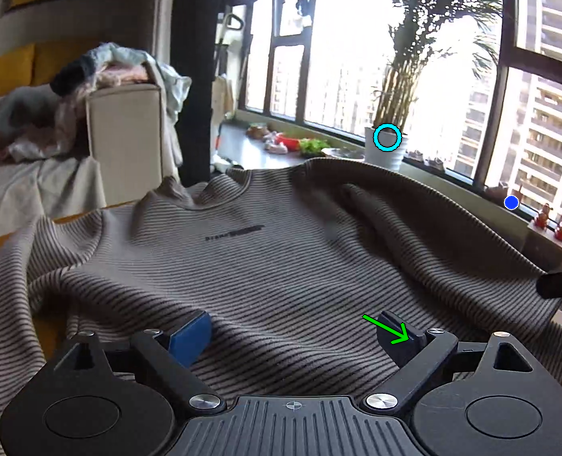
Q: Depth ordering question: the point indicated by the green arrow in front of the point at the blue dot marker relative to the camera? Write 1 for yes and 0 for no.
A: 1
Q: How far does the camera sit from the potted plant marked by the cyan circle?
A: ~5.8 ft
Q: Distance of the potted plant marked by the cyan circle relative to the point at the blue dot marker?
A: ~3.0 ft
